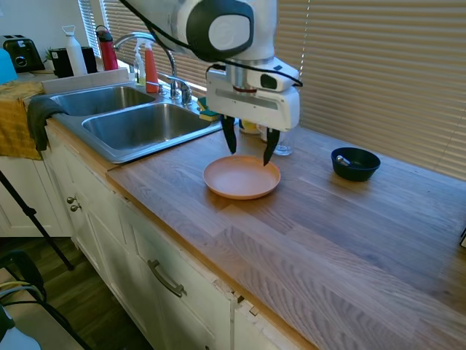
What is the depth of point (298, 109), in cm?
51.2
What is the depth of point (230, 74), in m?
0.500
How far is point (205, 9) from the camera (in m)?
0.377
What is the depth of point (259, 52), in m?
0.467
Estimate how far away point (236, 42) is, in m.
0.415
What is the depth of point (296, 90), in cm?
49.9
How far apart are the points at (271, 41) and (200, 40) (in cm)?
14.2
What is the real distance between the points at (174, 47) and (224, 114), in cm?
17.8
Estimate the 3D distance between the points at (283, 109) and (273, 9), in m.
0.154
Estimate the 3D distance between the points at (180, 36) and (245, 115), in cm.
19.7
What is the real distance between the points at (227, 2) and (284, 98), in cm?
16.8
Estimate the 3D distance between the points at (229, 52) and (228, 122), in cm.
19.8
